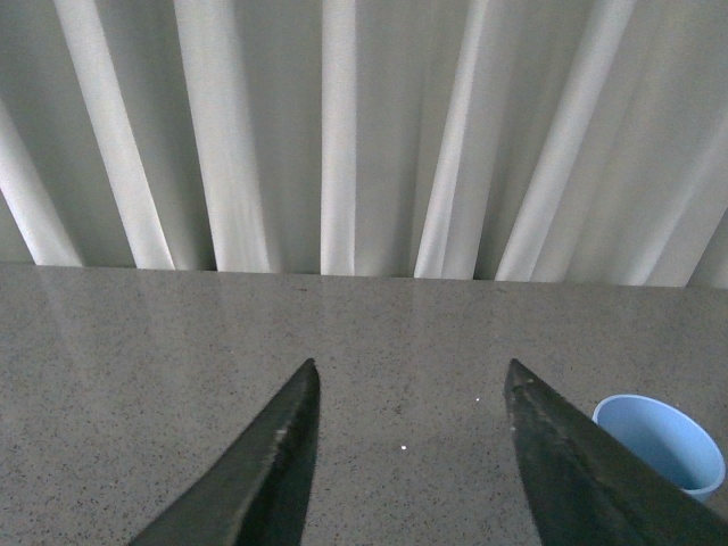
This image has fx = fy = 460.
**I need to know: is the spot at pixel [708, 178] nearer the camera than the spot at pixel [258, 528] is?
(A) No
(B) Yes**
A

**From the camera's point of view, which is nearer: the spot at pixel [132, 390] or the spot at pixel [140, 455]?
(A) the spot at pixel [140, 455]
(B) the spot at pixel [132, 390]**
A

**Estimate how far from the lens the spot at pixel [363, 258] is.
(A) 35.8cm
(B) 120.1cm
(C) 65.6cm
(D) 19.5cm**
C

